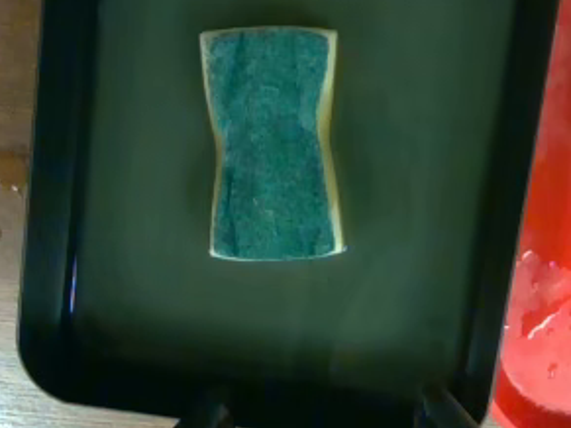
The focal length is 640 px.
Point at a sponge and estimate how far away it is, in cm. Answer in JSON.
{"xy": [271, 140], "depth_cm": 24.8}
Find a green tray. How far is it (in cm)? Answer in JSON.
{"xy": [63, 132], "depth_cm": 26.0}
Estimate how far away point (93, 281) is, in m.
0.285
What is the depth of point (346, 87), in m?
0.272
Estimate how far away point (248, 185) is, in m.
0.251
